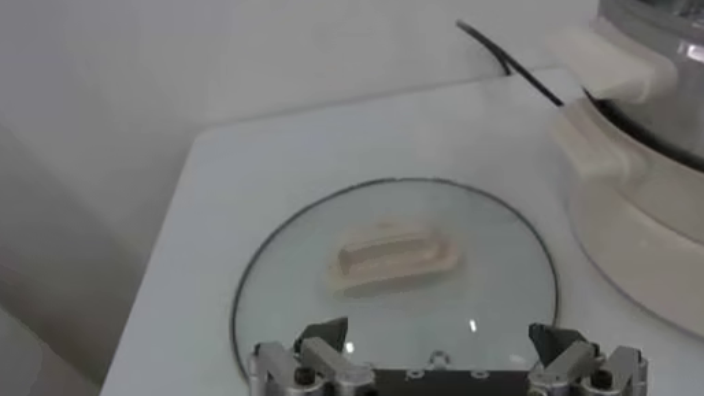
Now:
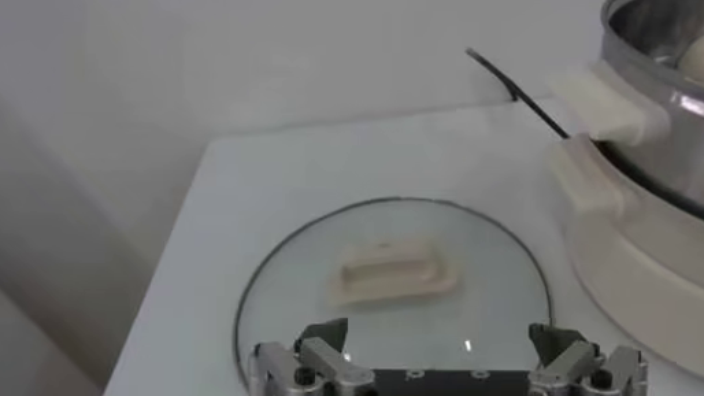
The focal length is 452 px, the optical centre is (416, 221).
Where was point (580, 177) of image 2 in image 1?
[582, 142]
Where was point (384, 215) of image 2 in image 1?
[380, 197]
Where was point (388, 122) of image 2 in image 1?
[380, 103]
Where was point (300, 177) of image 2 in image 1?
[292, 163]
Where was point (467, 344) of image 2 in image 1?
[472, 324]
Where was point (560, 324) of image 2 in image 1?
[566, 301]
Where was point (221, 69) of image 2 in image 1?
[204, 55]
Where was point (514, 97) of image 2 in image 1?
[507, 70]
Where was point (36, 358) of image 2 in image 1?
[33, 362]
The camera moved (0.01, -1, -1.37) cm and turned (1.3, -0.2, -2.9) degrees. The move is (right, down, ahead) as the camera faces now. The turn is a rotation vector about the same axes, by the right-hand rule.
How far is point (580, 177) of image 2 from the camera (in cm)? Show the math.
In image 1: (582, 142)
Lens distortion: small
Without the rotation = (582, 142) rotated by (-1.3, 0.2, 2.9) degrees = (587, 161)
Disparity in y = 161 - 177 = -16 px
Pixels from centre = 161 - 221 = -60 px
Depth = (focal length × move down - pixels from centre × move ahead) / disparity = (452 × (-1) - (-60) × (-1.37)) / (-16) = (-452 - 82.2) / (-16) = -534.2 / (-16) = 33.4 cm
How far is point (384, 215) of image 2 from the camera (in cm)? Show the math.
In image 1: (380, 197)
Lens distortion: small
Without the rotation = (380, 197) rotated by (-1.3, 0.2, 2.9) degrees = (383, 206)
Disparity in y = 206 - 215 = -9 px, too small to triangulate
Depth by eye ≈ 49.3 cm
